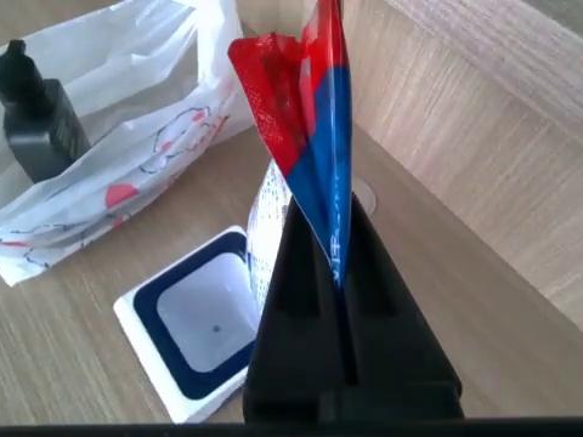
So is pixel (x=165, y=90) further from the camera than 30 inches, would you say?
No.

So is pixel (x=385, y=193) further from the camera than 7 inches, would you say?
Yes.

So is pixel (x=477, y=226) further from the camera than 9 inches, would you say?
Yes.

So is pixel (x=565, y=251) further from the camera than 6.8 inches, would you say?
Yes.

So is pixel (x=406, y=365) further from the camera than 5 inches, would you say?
No.

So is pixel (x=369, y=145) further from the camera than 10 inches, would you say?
Yes.

